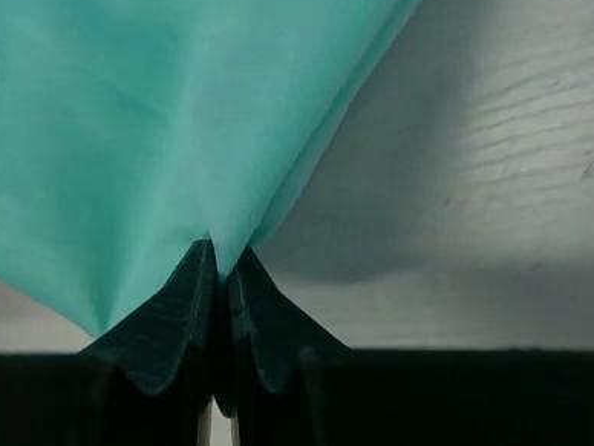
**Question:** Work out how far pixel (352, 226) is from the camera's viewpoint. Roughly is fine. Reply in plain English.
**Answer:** Roughly 8 inches.

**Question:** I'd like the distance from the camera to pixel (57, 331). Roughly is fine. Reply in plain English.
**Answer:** Approximately 11 inches.

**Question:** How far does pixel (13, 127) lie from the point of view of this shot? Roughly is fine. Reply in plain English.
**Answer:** Depth: 8 inches.

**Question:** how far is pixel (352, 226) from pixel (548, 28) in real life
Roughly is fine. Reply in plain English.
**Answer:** roughly 3 inches

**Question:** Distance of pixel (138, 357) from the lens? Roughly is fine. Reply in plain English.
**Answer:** Close to 3 inches.

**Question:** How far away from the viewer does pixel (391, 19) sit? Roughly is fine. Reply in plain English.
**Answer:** Its depth is about 7 inches.

